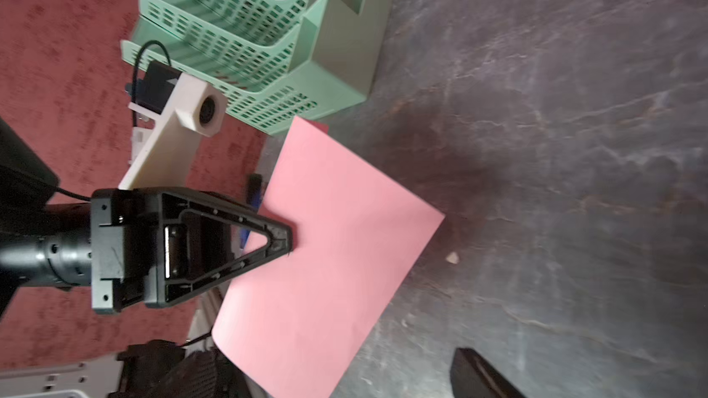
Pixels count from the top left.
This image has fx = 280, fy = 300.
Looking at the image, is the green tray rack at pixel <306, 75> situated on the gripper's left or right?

Left, as far as I can tell.

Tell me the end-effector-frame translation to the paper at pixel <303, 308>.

Shift 0.017 metres left, 0.047 metres down and 0.071 metres forward.

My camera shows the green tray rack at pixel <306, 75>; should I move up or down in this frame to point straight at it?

Should be up.

